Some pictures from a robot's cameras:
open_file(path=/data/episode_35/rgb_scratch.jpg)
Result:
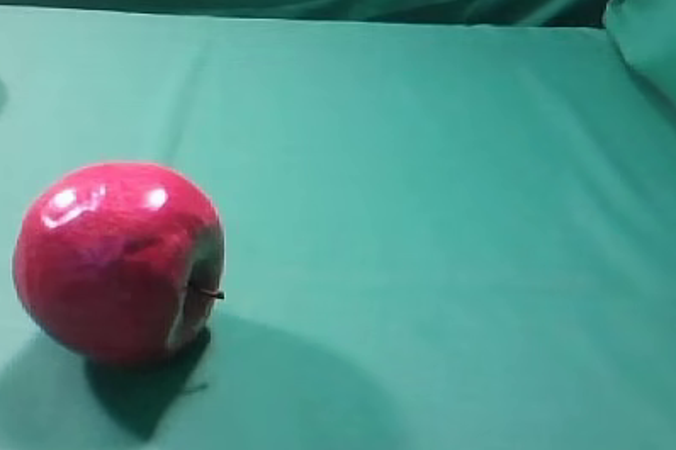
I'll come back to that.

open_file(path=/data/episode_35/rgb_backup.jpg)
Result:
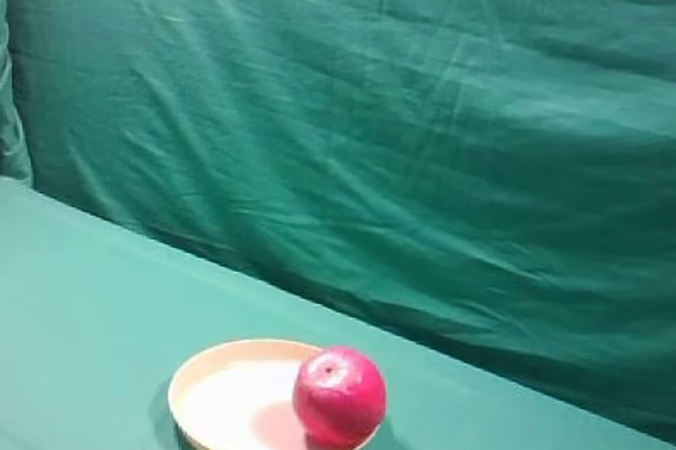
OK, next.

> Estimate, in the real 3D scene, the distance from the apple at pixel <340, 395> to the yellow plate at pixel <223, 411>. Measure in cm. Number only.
12.1
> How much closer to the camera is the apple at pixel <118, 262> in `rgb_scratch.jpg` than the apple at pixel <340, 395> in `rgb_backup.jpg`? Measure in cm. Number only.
36.4
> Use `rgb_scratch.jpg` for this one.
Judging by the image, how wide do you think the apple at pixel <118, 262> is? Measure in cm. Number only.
7.9
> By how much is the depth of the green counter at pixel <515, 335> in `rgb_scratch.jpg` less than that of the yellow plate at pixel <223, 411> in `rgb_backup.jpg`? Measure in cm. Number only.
36.5
